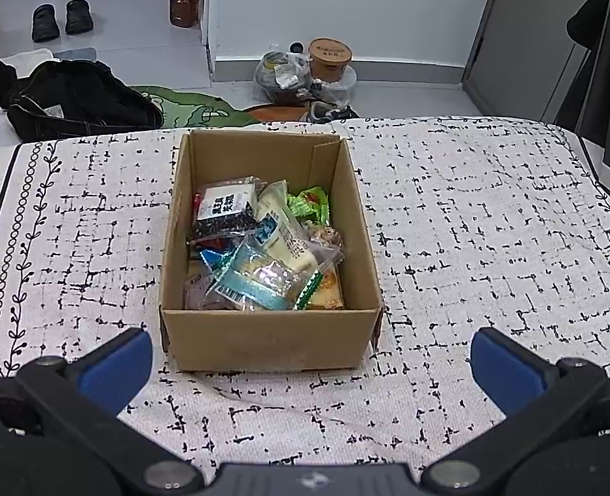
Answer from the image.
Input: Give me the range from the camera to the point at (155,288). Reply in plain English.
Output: It's 42.9 centimeters away.
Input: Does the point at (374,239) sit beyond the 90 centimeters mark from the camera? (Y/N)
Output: N
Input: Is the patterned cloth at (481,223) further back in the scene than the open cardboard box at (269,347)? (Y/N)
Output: Y
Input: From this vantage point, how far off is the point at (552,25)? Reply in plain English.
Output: Somewhere near 118.7 centimeters.
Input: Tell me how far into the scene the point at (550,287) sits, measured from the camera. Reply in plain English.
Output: Looks like 48.4 centimeters.
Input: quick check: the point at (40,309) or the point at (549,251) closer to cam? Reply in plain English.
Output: It looks like the point at (40,309) is nearer.
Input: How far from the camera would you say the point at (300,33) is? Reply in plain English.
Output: The depth is 146.6 centimeters.
